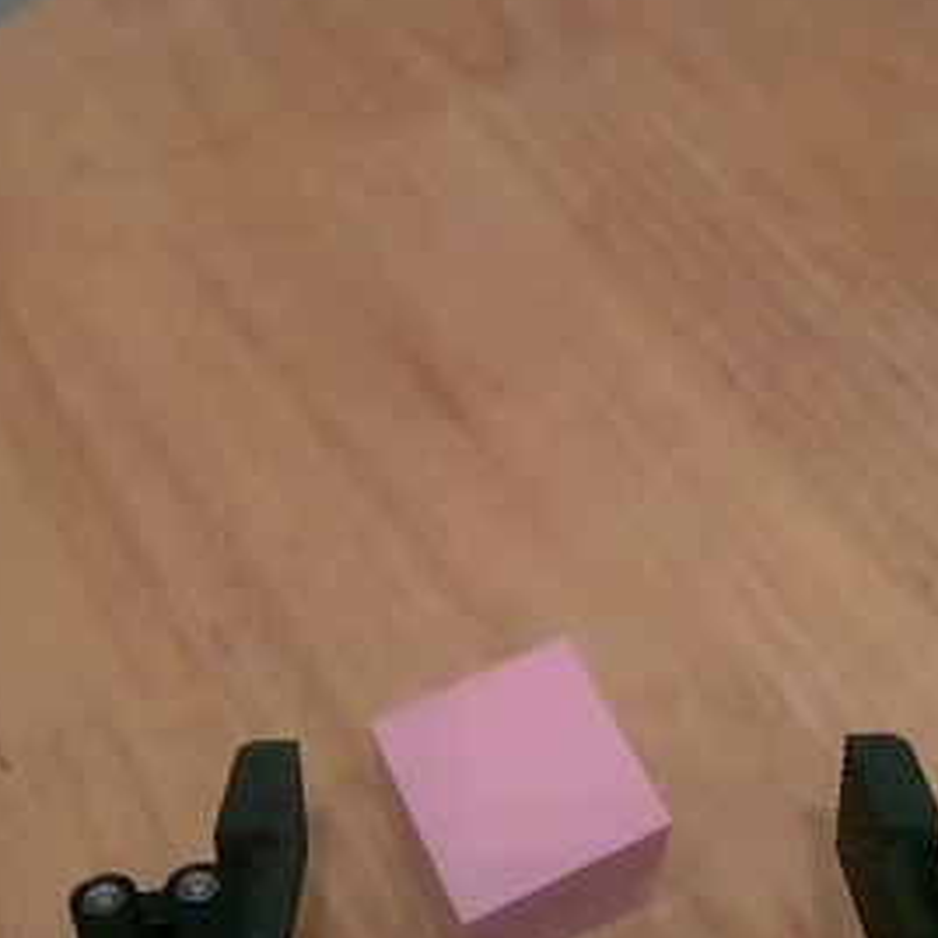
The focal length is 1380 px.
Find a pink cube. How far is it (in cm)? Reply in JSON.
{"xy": [540, 813], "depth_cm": 17.3}
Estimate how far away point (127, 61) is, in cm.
31.1
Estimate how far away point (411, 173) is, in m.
0.288
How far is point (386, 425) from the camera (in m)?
0.249
